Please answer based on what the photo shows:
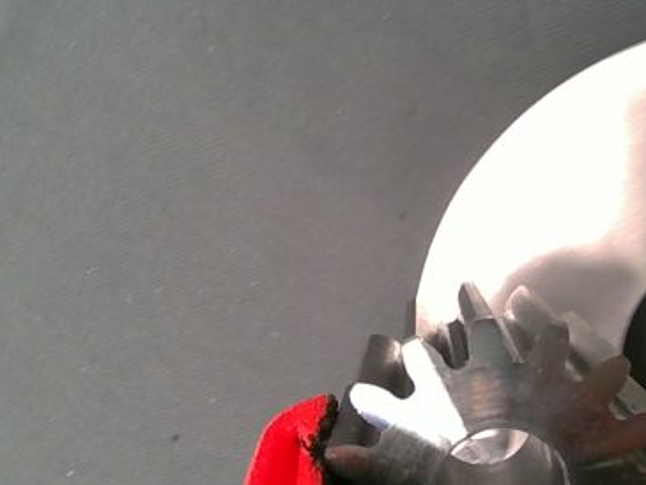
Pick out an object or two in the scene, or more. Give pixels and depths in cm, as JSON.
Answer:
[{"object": "gear", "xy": [501, 482], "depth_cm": 8.2}]

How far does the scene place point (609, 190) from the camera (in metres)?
0.128

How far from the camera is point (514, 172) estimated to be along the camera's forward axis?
0.134m

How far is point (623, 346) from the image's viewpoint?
136mm

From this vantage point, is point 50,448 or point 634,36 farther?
point 50,448

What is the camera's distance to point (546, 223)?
133 mm

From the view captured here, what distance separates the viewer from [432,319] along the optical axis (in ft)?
0.470

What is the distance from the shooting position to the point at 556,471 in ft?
0.251

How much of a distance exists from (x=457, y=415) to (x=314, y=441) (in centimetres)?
1.8

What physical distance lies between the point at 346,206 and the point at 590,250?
53 millimetres

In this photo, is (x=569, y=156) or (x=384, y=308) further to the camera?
(x=384, y=308)

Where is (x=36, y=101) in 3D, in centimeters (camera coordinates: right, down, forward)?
(-6.7, -3.3, 17.5)

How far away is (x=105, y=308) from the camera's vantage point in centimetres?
17.5

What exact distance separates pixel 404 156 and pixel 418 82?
0.052 feet

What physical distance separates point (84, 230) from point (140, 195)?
18 millimetres

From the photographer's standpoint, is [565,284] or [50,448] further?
[50,448]

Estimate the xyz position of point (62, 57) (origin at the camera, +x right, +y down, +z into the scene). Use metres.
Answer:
(-0.060, -0.043, 0.171)

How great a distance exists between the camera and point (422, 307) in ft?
0.471
